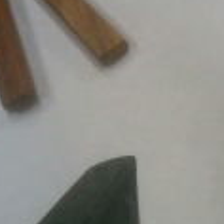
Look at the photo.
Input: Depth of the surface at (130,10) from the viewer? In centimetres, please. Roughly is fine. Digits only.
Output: 22
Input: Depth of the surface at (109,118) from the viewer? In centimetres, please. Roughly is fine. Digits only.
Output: 20
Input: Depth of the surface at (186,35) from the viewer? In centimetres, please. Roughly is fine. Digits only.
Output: 20
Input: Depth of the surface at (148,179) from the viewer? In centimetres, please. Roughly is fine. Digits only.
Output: 18
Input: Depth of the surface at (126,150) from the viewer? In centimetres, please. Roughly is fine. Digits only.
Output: 19
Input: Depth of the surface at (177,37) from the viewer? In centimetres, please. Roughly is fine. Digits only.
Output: 21
